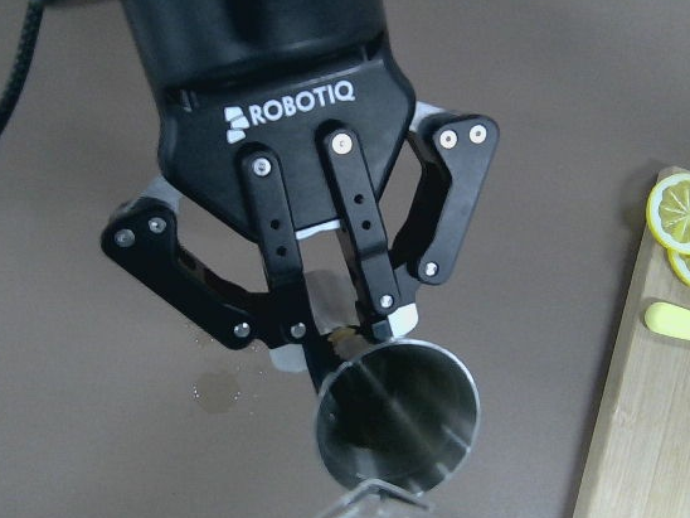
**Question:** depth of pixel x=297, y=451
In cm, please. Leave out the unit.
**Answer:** 39.8

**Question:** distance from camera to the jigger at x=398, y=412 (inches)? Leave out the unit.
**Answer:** 7.3

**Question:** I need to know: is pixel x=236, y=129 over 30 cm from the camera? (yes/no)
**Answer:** no

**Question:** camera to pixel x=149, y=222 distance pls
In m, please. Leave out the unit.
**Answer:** 0.173

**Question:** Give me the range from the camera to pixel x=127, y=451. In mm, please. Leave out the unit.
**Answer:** 384

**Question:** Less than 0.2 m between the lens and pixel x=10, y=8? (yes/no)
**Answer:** no

